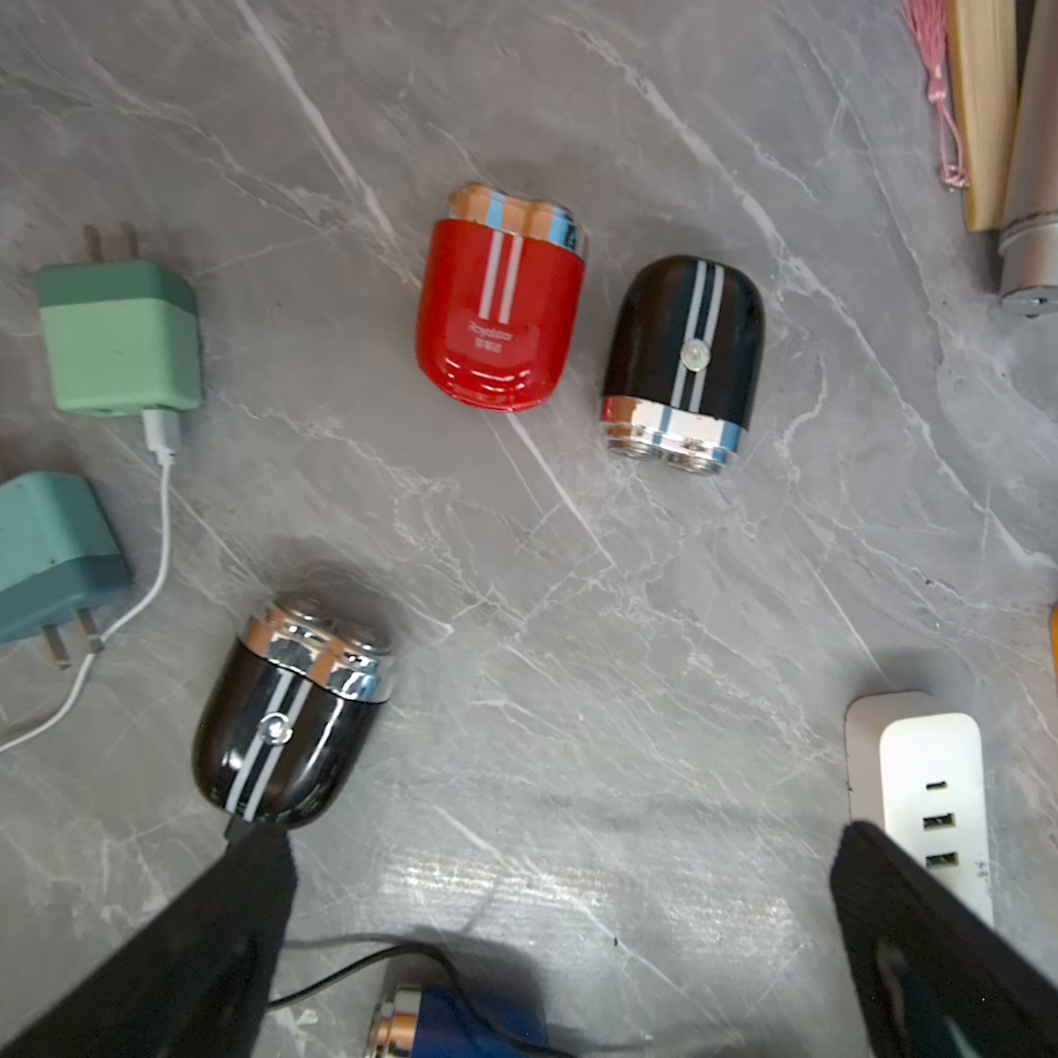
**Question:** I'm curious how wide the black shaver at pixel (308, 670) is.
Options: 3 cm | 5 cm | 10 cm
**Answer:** 5 cm

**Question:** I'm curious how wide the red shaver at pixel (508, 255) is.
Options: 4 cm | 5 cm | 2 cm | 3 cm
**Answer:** 5 cm

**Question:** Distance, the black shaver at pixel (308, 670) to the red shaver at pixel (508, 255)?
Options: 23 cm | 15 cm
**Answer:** 15 cm

